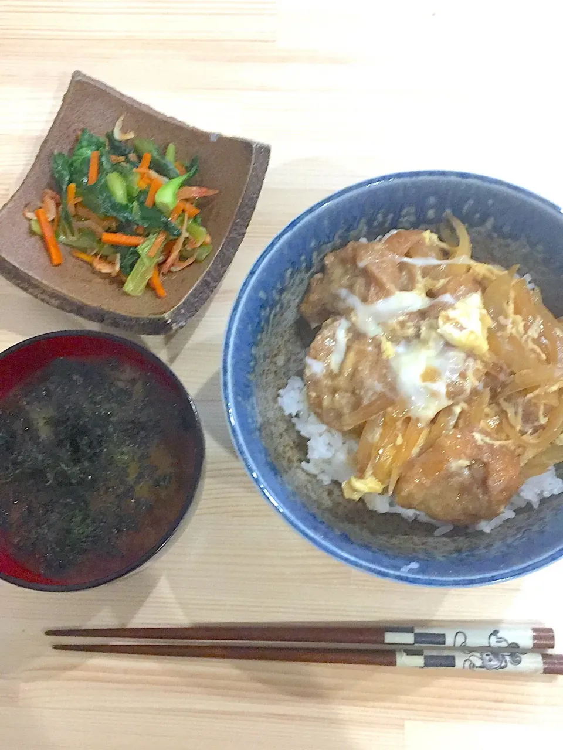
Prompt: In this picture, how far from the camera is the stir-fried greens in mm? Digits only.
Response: 392

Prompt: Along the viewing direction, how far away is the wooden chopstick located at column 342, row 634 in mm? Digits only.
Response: 359

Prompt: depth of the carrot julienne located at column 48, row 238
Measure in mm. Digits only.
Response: 386

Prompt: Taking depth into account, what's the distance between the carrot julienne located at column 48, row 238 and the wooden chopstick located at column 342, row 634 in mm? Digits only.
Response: 215

